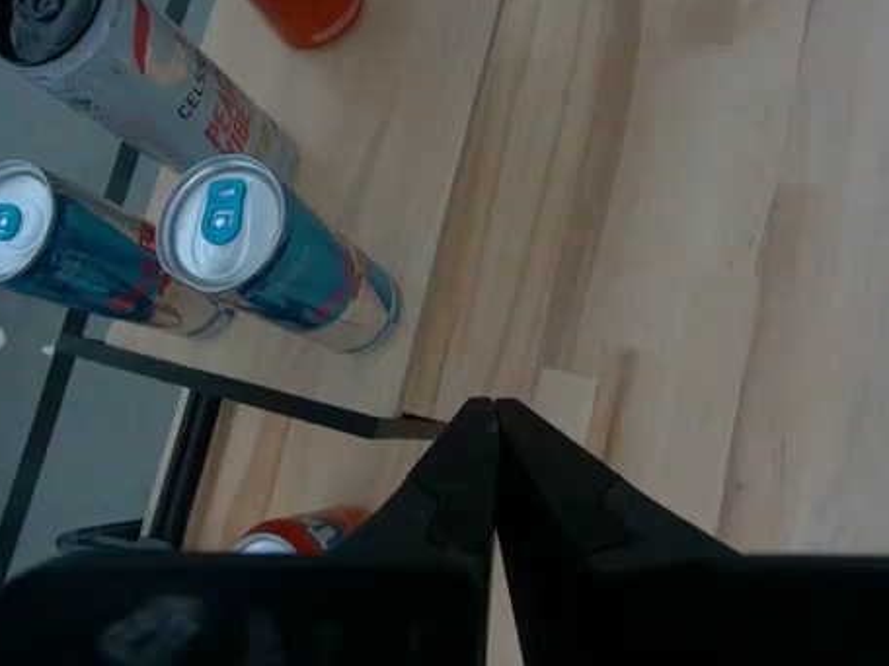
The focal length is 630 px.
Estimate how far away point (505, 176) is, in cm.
49.8
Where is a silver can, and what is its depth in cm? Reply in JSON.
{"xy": [78, 32], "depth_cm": 23.4}
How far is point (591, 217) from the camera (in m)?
0.474
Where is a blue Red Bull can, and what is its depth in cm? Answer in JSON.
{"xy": [248, 246], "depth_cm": 21.9}
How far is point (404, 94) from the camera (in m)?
0.367
